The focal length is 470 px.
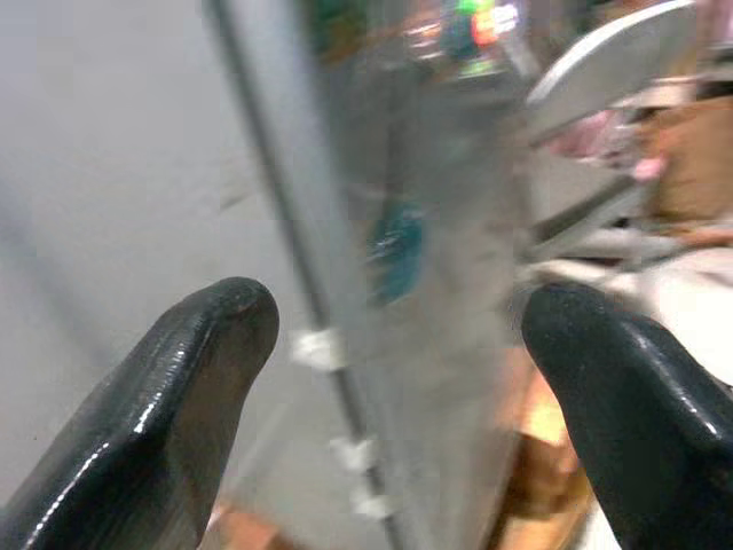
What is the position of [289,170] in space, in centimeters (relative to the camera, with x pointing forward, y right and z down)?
(25.6, -4.4, -5.7)

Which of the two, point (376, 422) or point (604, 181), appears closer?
point (376, 422)

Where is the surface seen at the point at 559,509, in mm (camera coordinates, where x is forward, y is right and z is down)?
(848, 350, 431)

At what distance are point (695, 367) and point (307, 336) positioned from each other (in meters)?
0.276

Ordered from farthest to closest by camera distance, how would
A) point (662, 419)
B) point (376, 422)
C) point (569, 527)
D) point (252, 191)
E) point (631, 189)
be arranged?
point (631, 189) → point (569, 527) → point (376, 422) → point (252, 191) → point (662, 419)

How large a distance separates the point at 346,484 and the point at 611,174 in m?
0.930

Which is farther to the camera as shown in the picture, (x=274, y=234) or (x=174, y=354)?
(x=274, y=234)

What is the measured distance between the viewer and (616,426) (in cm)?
7.1

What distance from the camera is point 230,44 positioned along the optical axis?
0.225 meters

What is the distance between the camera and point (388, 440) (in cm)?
38.8

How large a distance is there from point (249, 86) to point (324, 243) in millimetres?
96

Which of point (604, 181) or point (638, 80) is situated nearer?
point (638, 80)

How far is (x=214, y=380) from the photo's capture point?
0.231 feet

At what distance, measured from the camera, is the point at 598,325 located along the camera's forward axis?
0.249 ft

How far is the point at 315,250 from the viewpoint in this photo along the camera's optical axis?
0.919 ft

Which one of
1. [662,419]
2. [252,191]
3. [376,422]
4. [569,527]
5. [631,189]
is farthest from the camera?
[631,189]

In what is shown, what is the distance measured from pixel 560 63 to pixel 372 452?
700 millimetres

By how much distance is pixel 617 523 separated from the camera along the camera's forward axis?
0.073 meters

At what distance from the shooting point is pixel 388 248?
336 mm

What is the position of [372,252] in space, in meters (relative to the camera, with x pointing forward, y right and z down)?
(0.320, 0.003, -0.015)

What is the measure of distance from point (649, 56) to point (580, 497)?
0.808 m

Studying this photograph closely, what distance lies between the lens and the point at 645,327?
7.1 cm
